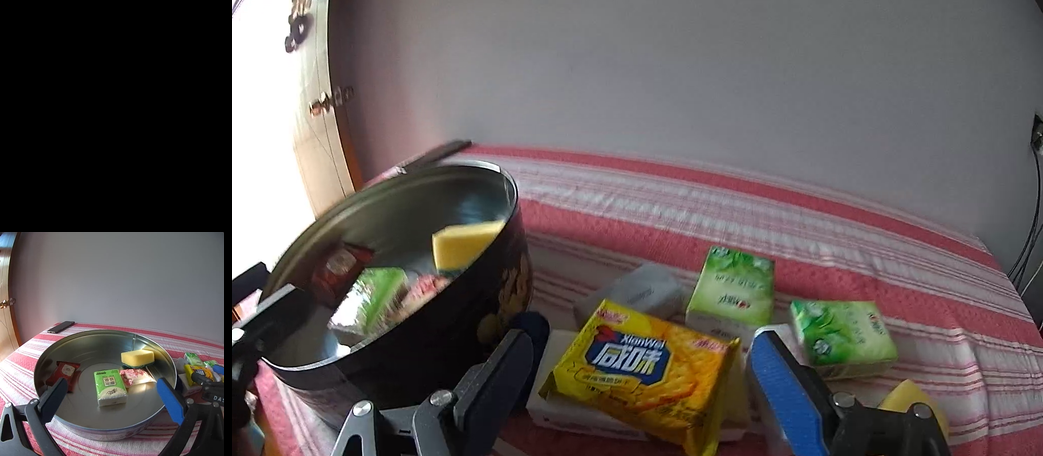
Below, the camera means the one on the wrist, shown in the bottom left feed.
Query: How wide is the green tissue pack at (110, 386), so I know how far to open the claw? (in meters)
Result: 0.049 meters
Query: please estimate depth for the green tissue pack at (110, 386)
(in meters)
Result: 0.175 meters
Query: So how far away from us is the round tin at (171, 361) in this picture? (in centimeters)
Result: 18.4 centimeters
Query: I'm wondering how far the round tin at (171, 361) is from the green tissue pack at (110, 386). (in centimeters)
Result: 12.4 centimeters
